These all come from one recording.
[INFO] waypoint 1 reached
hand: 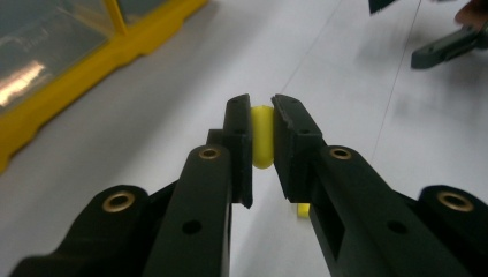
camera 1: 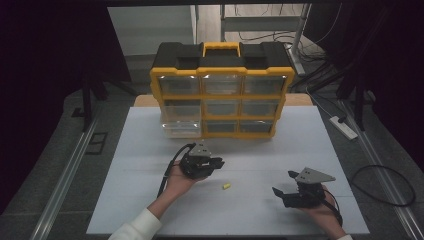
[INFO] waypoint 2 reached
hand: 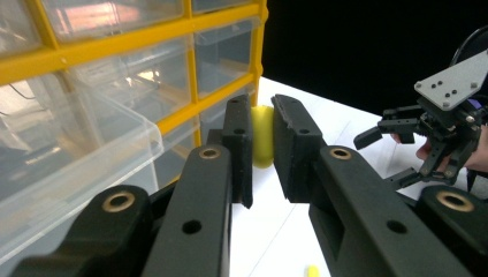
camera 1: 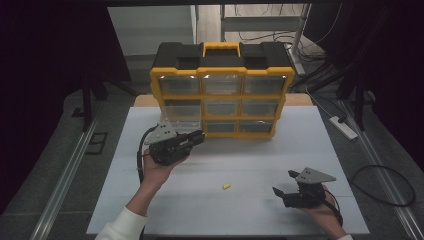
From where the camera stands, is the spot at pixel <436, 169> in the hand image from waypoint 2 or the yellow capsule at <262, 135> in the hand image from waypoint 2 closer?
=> The yellow capsule at <262, 135> in the hand image from waypoint 2
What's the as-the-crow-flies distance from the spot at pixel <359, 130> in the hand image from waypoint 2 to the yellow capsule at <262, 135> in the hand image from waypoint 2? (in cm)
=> 44.7 centimeters
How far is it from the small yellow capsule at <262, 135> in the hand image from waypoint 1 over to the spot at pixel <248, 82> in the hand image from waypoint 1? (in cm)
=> 14.5 centimeters
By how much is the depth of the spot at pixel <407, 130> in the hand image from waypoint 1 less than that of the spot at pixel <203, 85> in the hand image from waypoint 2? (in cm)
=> 8.1 centimeters
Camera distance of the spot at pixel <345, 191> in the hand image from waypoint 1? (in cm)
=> 6.3 centimeters
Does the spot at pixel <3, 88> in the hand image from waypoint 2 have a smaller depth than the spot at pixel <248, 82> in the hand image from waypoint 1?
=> Yes
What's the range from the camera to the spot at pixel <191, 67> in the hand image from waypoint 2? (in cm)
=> 27.2 centimeters
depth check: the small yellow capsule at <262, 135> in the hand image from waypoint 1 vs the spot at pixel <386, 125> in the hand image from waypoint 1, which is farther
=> The spot at pixel <386, 125> in the hand image from waypoint 1
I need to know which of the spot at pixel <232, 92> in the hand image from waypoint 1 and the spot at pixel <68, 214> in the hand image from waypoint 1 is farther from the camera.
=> The spot at pixel <232, 92> in the hand image from waypoint 1
